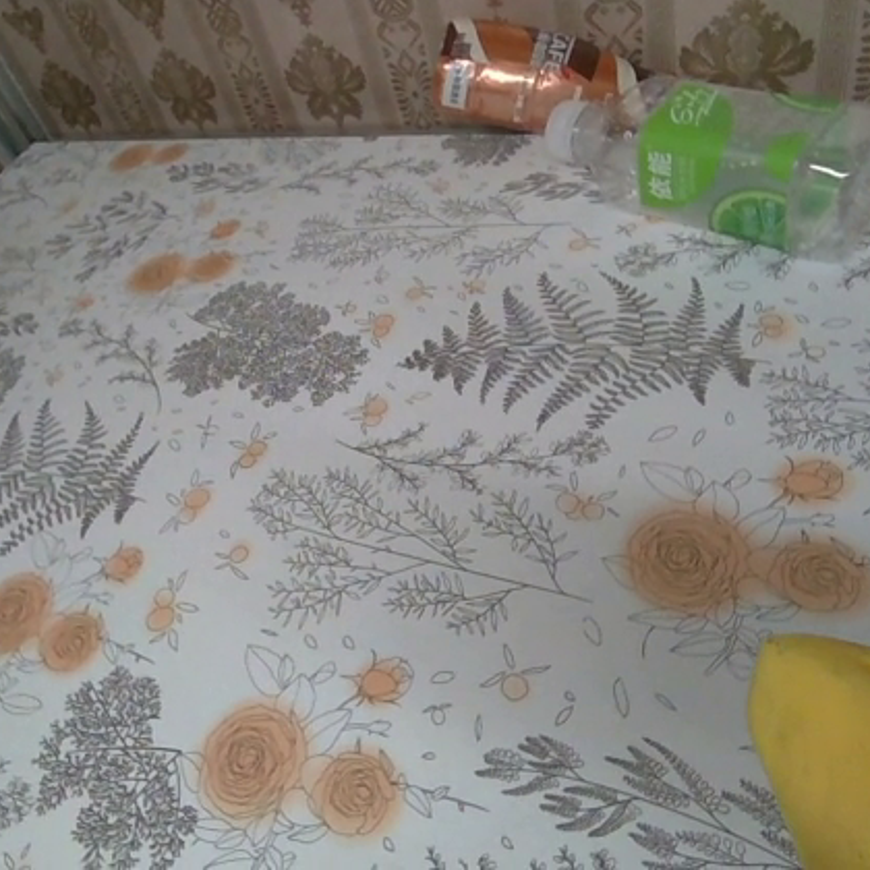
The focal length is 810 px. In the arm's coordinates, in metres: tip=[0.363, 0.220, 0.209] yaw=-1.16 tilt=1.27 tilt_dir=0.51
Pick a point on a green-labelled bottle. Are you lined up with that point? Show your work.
Green-labelled bottle: at (728, 156)
Spot straight below the gripper: below the picture
Error right in the picture ~ 0.140 m
Error up in the picture ~ 0.279 m
Picture right, in the arm's axes = (cos(yaw), sin(yaw)) = (cos(-1.16), sin(-1.16)) = (0.399, -0.917)
Picture up, in the arm's axes = (-sin(yaw), cos(yaw)) = (0.917, 0.399)
Move = error right * picture right + error up * picture up = 0.140 * (0.399, -0.917) + 0.279 * (0.917, 0.399) = (0.312, -0.017) m
Target = tip + move = (0.363, 0.220) + (0.312, -0.017) = (0.675, 0.203) m
Length of the move = sqrt(0.312**2 + (-0.017)**2) = 0.312 m
Lined up (within 0.02 m)? 0.312 >= 0.02, so no
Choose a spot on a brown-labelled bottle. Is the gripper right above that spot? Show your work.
Brown-labelled bottle: at (520, 73)
Spot straight below the gripper: below the picture
Error right in the picture ~ 0.071 m
Error up in the picture ~ 0.410 m
Picture right, in the arm's axes = (cos(yaw), sin(yaw)) = (cos(-1.16), sin(-1.16)) = (0.399, -0.917)
Picture up, in the arm's axes = (-sin(yaw), cos(yaw)) = (0.917, 0.399)
Move = error right * picture right + error up * picture up = 0.071 * (0.399, -0.917) + 0.410 * (0.917, 0.399) = (0.404, 0.098) m
Target = tip + move = (0.363, 0.220) + (0.404, 0.098) = (0.767, 0.318) m
Length of the move = sqrt(0.404**2 + 0.098**2) = 0.416 m
Lined up (within 0.02 m)? 0.416 >= 0.02, so no
